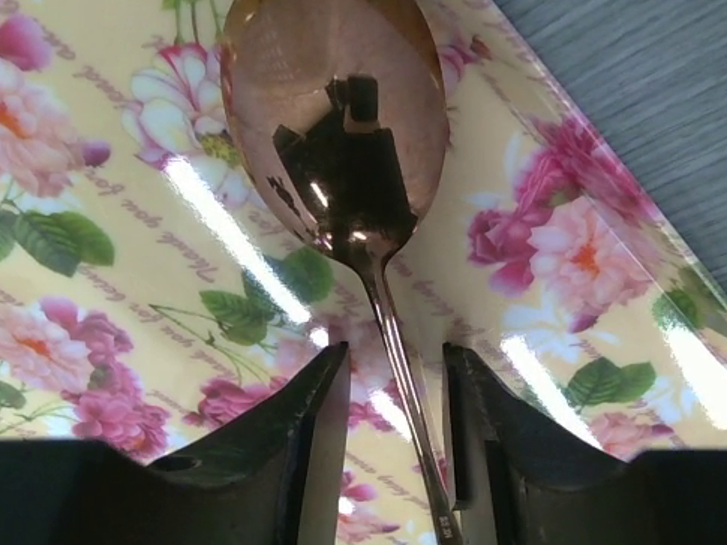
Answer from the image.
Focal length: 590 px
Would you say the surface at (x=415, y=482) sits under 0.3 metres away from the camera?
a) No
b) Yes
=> b
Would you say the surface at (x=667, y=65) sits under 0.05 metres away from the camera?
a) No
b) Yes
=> a
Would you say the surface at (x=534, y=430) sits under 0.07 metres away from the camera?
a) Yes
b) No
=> b
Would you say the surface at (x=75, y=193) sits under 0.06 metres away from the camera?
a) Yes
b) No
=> b
